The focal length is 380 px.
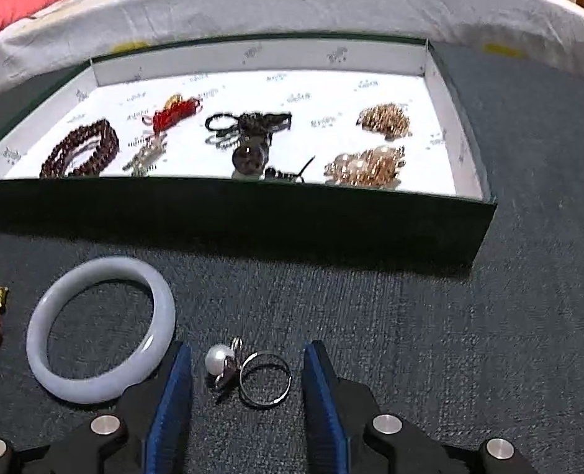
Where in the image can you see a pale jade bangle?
[102,339]

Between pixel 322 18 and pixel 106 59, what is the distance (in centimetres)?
29.9

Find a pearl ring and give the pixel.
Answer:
(247,371)

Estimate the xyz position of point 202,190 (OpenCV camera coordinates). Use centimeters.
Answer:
(-3.6, -1.9, 15.3)

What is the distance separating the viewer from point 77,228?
0.189 metres

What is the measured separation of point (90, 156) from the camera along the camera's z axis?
227mm

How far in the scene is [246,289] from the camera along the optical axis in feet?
0.510

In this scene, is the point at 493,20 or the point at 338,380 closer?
the point at 338,380

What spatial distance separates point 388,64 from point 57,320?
0.300 meters

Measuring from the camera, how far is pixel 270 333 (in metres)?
0.140

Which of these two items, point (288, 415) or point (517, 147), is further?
point (517, 147)

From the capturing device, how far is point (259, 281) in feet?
0.518

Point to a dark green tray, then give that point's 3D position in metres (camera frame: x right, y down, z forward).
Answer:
[223,211], at (-0.029, -0.011, 0.160)

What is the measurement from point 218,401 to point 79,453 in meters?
0.066

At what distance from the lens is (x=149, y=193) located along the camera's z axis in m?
0.159

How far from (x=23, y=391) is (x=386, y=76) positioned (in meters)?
0.324

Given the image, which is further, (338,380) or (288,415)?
(288,415)

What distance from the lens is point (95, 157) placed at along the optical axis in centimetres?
22.8

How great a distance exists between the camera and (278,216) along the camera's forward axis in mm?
156

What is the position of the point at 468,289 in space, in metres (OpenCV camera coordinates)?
(0.075, 0.021, 0.148)
